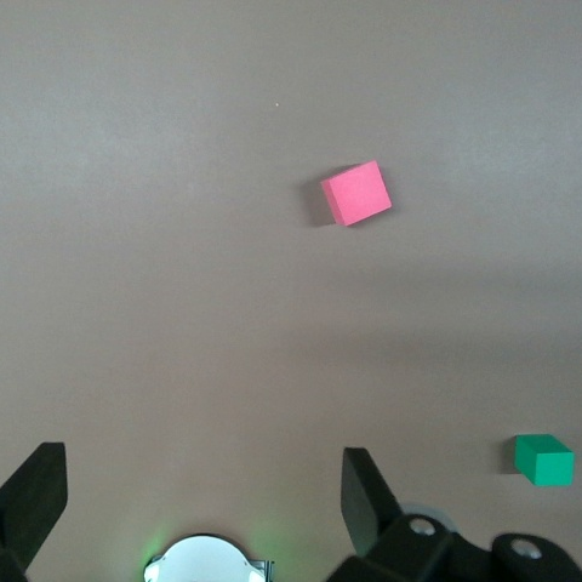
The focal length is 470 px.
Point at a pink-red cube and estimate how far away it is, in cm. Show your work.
Location: (355, 193)
Opposite edges: (330, 204), (383, 183)
Size in pixels = sqrt((383 - 330)^2 + (204 - 183)^2) = 57 px
Real size ≈ 6.6 cm
Distance from the camera = focal length * real size / size in pixels = 470 * 6.6 / 57 = 54.4 cm
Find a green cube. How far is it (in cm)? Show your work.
Location: (543, 460)
Opposite edges: (545, 434), (545, 485)
Size in pixels = 485 - 434 = 51 px
Real size ≈ 6.9 cm
Distance from the camera = focal length * real size / size in pixels = 470 * 6.9 / 51 = 63.6 cm
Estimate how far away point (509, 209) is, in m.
0.611
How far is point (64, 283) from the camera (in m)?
0.650
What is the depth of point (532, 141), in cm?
59.3
